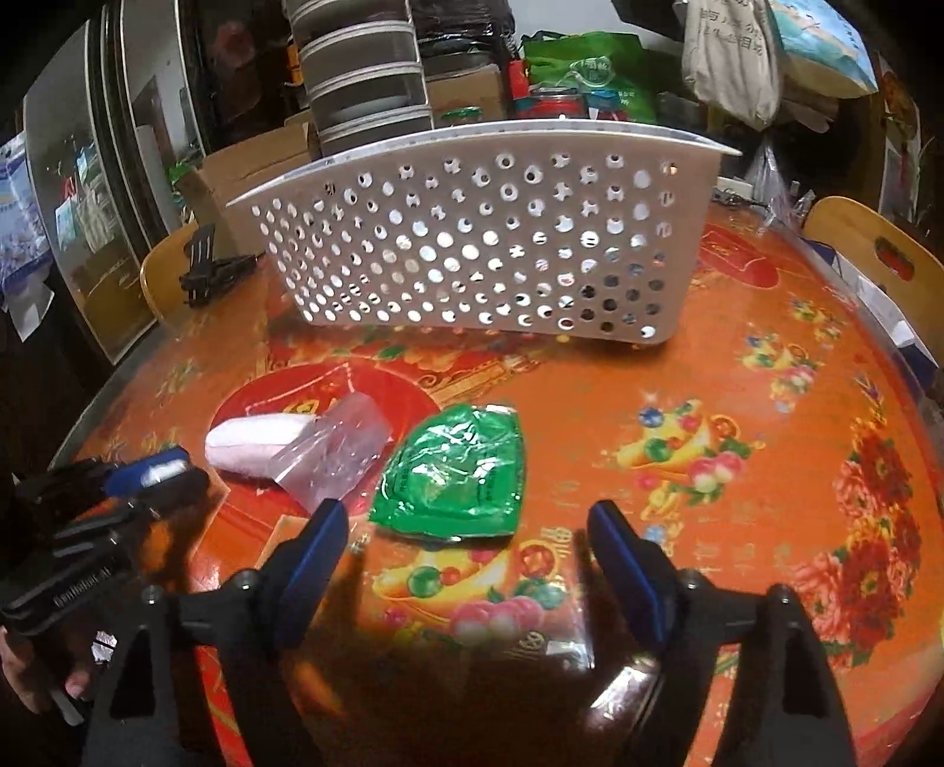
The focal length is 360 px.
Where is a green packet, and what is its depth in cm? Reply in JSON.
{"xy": [458, 472], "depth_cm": 14.2}
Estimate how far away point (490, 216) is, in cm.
15.4
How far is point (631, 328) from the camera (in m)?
0.18
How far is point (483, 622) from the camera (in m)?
0.12
